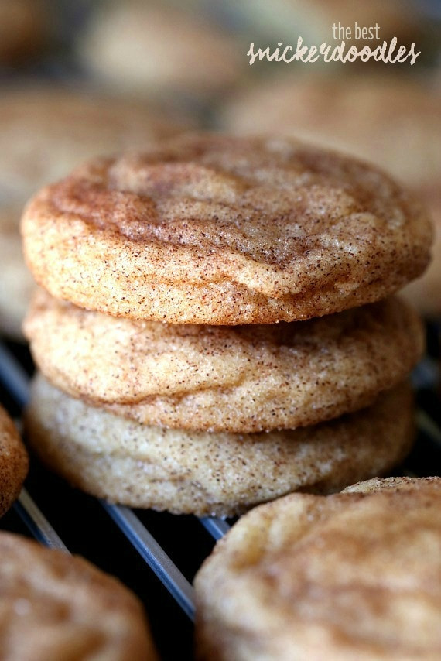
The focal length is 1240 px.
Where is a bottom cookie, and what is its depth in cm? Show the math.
Pixel: (211, 456)
Edge pixels: (35, 450), (406, 453)
Span in pixels = sqrt((406 - 35)^2 + (453 - 450)^2) = 371 px
Real span: about 7.6 cm
Depth = focal length * real span / span in pixels = 1240 * 7.6 / 371 = 25.4 cm
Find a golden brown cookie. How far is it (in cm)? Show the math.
Pixel: (226, 233)
Edge pixels: (25, 236), (430, 230)
Span in pixels = sqrt((430 - 25)^2 + (236 - 230)^2) = 405 px
Real span: about 7.8 cm
Depth = focal length * real span / span in pixels = 1240 * 7.8 / 405 = 23.9 cm
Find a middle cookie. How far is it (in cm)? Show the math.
Pixel: (225, 364)
Edge pixels: (36, 361), (414, 364)
Span in pixels = sqrt((414 - 36)^2 + (364 - 361)^2) = 378 px
Real span: about 7.4 cm
Depth = focal length * real span / span in pixels = 1240 * 7.4 / 378 = 24.3 cm
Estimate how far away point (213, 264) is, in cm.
22.8
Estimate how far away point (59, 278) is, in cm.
23.9
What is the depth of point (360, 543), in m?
0.20
